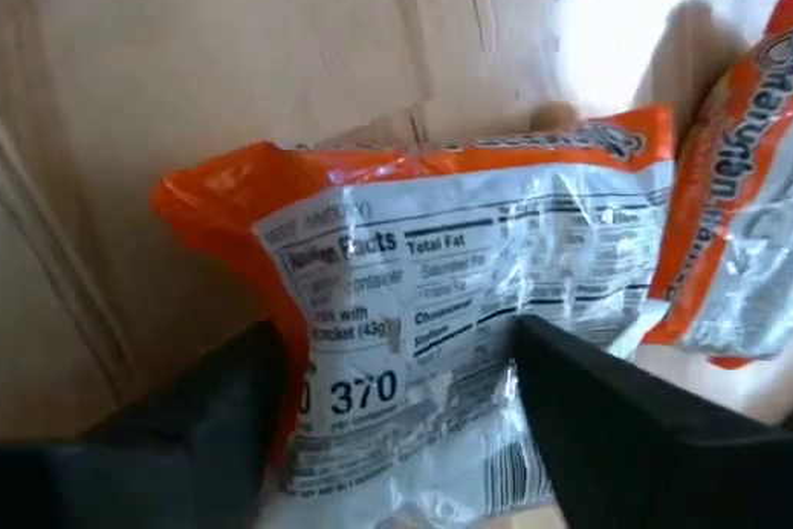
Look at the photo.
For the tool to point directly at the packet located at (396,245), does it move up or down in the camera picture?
Looks like up.
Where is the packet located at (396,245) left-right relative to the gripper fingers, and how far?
My estimate is 0.3 centimetres left.
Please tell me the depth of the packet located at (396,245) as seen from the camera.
Roughly 8.4 centimetres.
